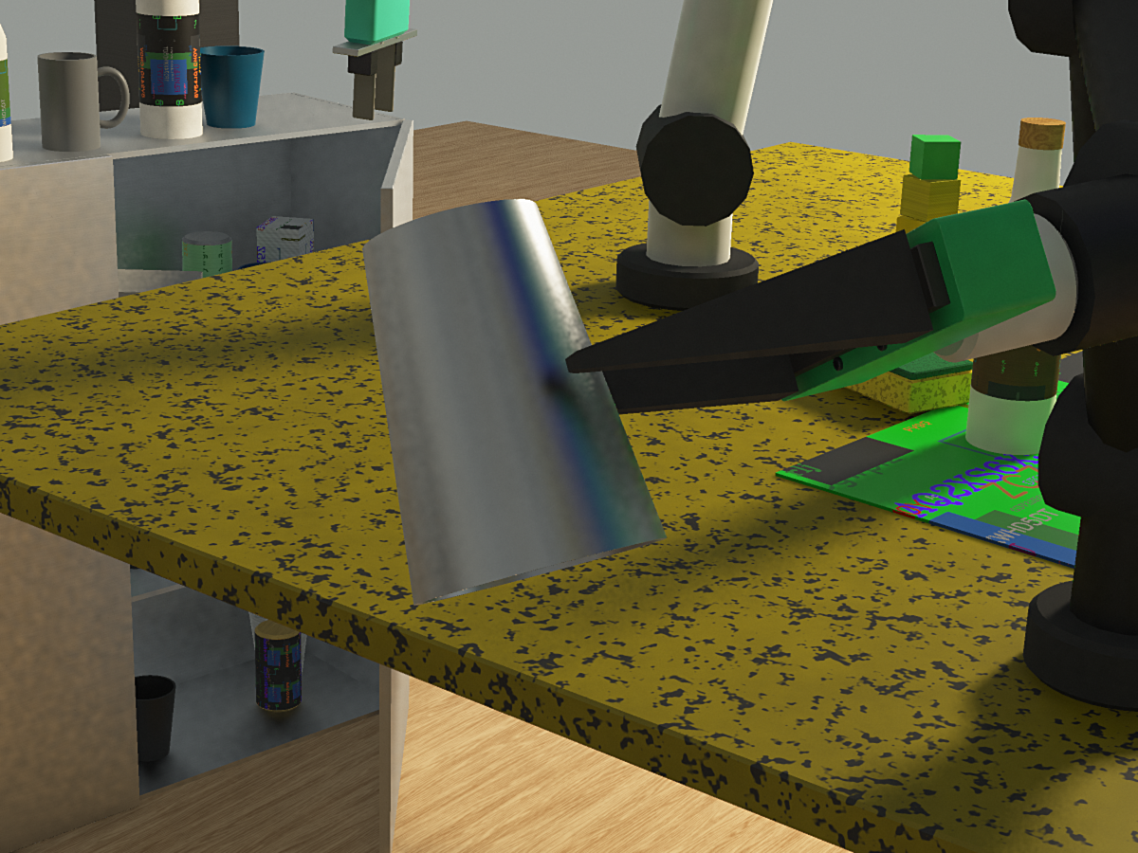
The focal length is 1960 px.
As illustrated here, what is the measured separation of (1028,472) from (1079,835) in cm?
49.0

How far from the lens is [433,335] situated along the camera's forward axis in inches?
23.54

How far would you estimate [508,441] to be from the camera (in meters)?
0.588

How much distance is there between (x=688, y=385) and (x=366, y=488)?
61.6 cm

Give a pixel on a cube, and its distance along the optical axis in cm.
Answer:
[929,197], 177.5 cm

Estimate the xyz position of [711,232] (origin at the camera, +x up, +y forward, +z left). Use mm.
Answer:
(172, 1732, -126)

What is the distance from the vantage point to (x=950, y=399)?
1.476m

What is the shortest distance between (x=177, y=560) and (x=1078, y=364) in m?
0.786

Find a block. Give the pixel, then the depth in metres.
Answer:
[934, 156], 1.776 metres

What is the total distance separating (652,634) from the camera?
3.542 ft

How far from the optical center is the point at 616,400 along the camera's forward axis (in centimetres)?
68.4

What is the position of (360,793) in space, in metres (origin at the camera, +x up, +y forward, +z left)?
(-0.495, 2.635, 0.280)

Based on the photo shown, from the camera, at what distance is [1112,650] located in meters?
1.000

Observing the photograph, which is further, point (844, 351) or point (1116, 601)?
point (1116, 601)

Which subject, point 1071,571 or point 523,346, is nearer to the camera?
point 523,346

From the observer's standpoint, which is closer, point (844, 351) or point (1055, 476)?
point (844, 351)

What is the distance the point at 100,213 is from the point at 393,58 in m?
0.712

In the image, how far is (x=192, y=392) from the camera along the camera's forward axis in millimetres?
1460

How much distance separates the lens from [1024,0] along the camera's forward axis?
34.41 inches
